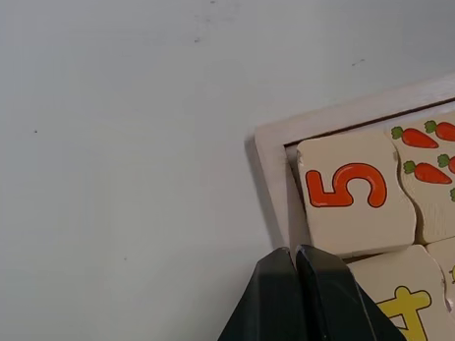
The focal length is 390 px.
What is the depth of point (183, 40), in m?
0.13
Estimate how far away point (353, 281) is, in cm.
8.0
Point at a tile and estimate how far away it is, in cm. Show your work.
Pixel: (359, 209)
Edge pixels: (346, 134), (367, 254)
Size in the image = √((367 − 346)² + (254 − 134)²) = 122 px
Physical size ≈ 3.6 cm
Depth = focal length × physical size / size in the image = 390 × 3.6 / 122 = 11.5 cm
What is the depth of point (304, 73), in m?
0.12
